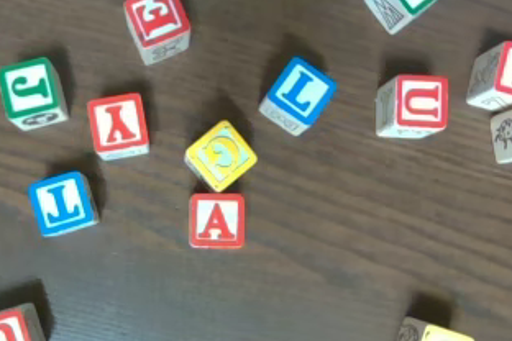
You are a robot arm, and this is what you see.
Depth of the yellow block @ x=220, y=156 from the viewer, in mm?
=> 300 millimeters.
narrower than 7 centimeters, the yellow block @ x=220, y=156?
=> Yes.
